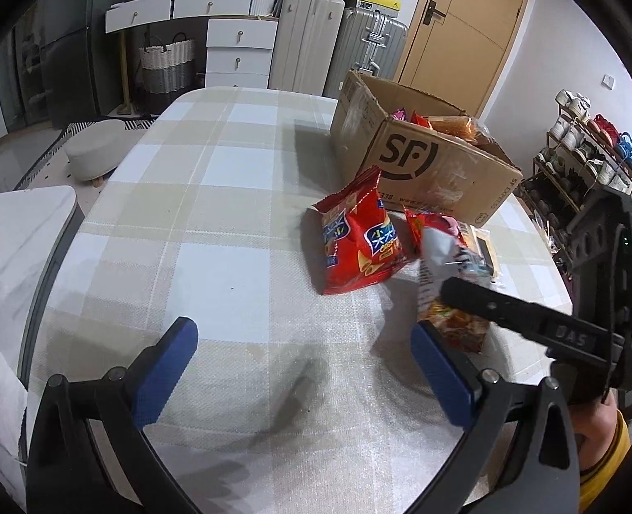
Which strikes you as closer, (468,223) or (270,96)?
(468,223)

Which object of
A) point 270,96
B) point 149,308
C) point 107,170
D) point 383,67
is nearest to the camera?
point 149,308

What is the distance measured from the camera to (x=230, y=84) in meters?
1.224

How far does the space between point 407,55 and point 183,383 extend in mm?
2548

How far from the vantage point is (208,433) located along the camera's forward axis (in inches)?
4.74

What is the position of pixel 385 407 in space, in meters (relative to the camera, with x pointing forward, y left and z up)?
(0.152, -0.049, -0.106)

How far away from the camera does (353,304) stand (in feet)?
0.663

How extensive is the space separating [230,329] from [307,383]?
6.5 cm

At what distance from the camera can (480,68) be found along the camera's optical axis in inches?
64.61

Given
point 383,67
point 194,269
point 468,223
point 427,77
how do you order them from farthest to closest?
1. point 427,77
2. point 383,67
3. point 468,223
4. point 194,269

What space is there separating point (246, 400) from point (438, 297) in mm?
144

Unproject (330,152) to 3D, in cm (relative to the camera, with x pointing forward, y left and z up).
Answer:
(33.9, -2.1, 14.8)

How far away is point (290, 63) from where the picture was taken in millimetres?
1158

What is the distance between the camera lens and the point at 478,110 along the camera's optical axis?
209.3cm

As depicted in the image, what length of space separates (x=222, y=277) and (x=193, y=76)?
172.7 cm

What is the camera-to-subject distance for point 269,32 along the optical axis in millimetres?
974

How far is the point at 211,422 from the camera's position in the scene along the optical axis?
0.412 feet

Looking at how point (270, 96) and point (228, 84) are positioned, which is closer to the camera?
point (270, 96)

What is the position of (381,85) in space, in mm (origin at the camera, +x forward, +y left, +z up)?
(295, -97, 242)

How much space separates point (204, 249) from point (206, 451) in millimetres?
159

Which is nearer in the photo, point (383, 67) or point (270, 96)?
point (270, 96)

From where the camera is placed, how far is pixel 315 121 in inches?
15.71

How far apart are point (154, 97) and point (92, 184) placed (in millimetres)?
766
